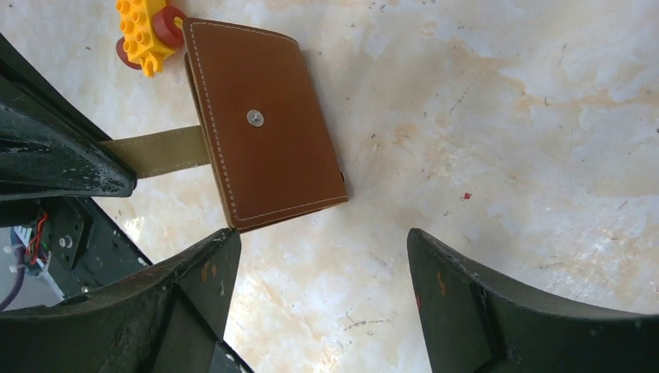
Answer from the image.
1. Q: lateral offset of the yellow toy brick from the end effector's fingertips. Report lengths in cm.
I'd say 12.7 cm left.
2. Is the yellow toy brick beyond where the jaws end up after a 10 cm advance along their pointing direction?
Yep
